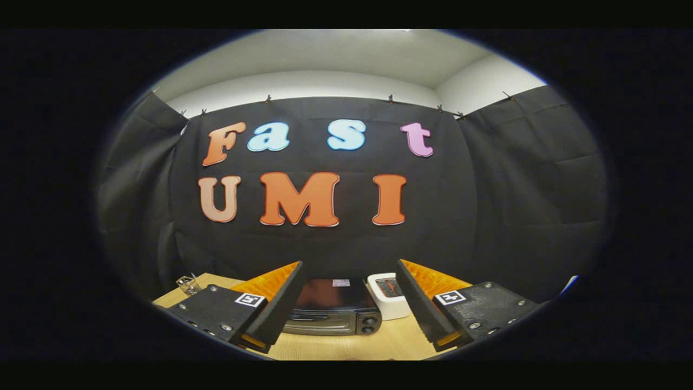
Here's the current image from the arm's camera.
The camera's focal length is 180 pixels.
Question: Give me the depth of the spot at (x=304, y=179).
A. 71.1 centimeters B. 131.2 centimeters
Answer: A

Question: From where this photo was taken, how far away is the spot at (x=254, y=169)?
A. 69.5 centimeters B. 15.3 centimeters C. 32.6 centimeters
Answer: A

Question: what depth is the spot at (x=378, y=177) at
A. 35.2 centimeters B. 74.8 centimeters C. 51.4 centimeters
Answer: B

Question: In this picture, how far from the camera is the spot at (x=367, y=200)?
A. 126.3 centimeters B. 25.6 centimeters C. 43.5 centimeters D. 74.2 centimeters
Answer: D

Question: Of the two, the spot at (x=386, y=316) and the spot at (x=325, y=223), which is closest to the camera?
A. the spot at (x=325, y=223) B. the spot at (x=386, y=316)
Answer: B

